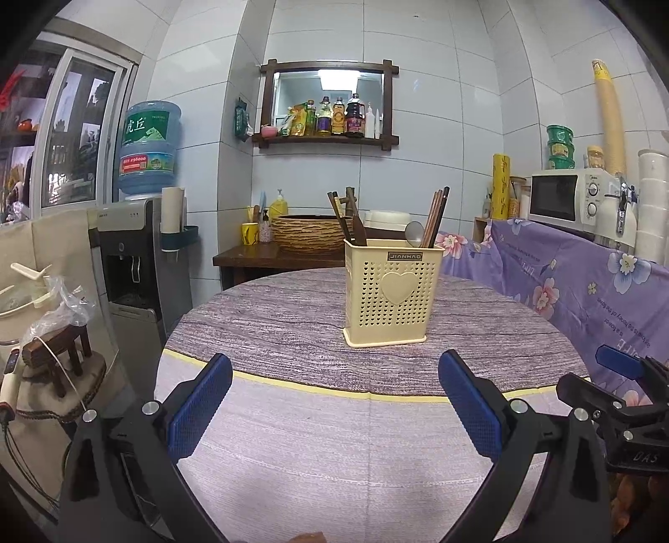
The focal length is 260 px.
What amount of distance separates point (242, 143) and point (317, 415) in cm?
126.2

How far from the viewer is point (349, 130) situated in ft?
3.628

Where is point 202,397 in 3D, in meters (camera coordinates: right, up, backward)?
(-0.049, -0.043, -0.078)

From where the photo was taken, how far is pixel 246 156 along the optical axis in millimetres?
1172

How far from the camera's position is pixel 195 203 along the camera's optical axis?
3.108 ft

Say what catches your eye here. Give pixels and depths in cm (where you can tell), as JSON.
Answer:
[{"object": "grey-purple woven cloth", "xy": [293, 439], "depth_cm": 21.1}, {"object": "raised heart", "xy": [392, 293], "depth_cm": 35.8}, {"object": "metal spoon", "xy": [414, 234], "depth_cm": 39.7}, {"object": "grey water dispenser", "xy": [130, 267]}]

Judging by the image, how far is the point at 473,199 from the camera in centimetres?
128.7

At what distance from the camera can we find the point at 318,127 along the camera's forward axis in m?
1.135

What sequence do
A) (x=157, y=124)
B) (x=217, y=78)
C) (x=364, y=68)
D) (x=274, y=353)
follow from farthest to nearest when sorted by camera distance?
(x=364, y=68), (x=217, y=78), (x=157, y=124), (x=274, y=353)

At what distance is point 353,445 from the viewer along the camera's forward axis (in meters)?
0.207

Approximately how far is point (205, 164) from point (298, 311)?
826 mm

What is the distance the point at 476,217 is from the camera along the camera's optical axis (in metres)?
1.296

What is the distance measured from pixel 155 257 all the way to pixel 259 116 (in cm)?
95.5

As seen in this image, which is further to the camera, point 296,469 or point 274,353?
point 274,353

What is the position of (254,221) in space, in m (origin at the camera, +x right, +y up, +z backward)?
(-0.429, 0.312, -1.295)

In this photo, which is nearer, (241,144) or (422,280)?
(422,280)

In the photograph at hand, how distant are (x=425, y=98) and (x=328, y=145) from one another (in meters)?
0.644

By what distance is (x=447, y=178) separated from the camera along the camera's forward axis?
1263 mm
